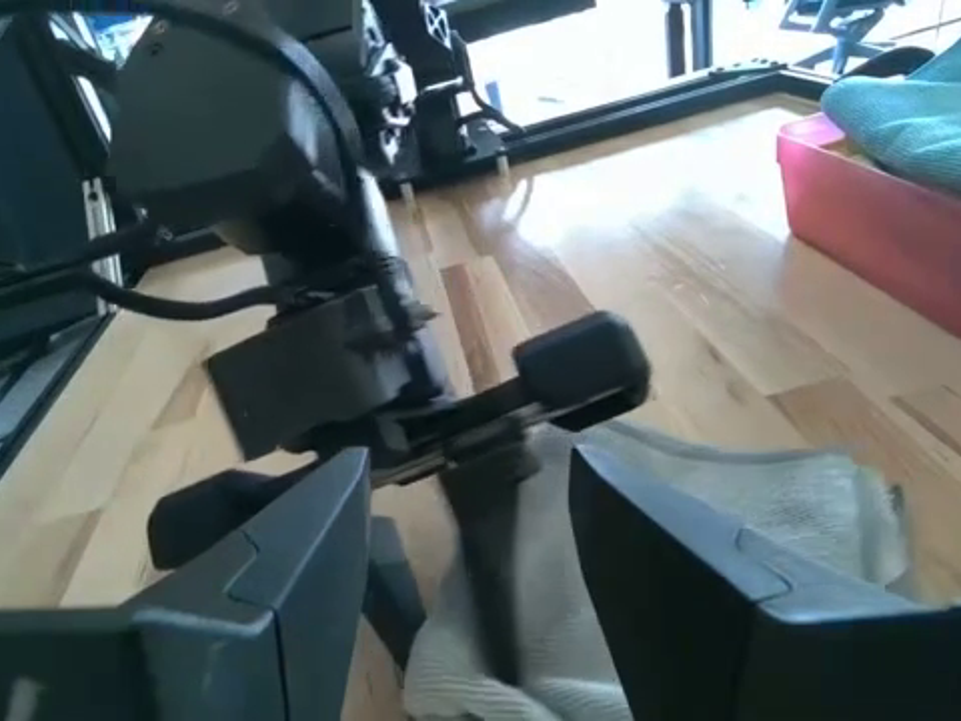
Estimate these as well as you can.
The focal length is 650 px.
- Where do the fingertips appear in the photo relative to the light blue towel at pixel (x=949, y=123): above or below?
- below
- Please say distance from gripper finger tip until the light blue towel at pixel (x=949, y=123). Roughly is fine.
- 37 cm
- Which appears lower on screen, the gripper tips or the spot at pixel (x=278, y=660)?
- the spot at pixel (x=278, y=660)
